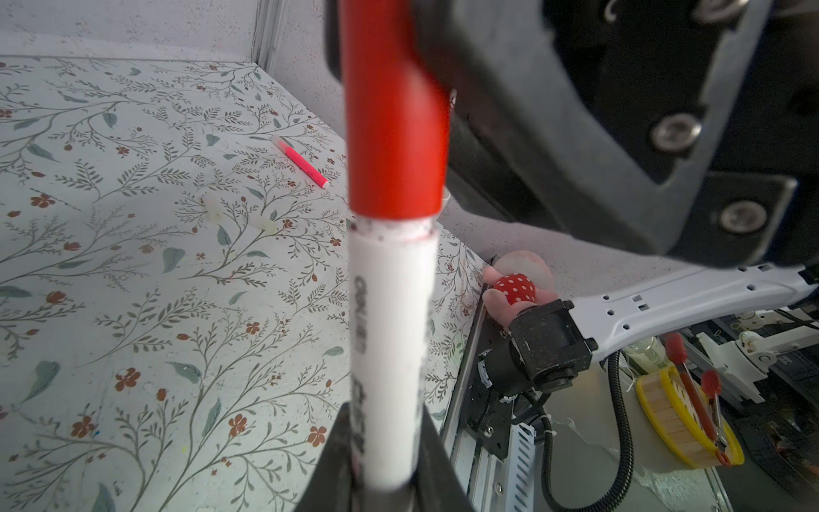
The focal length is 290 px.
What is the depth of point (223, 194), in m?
0.40
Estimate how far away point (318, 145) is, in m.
0.60
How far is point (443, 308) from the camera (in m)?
0.48
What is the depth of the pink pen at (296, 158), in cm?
56.3
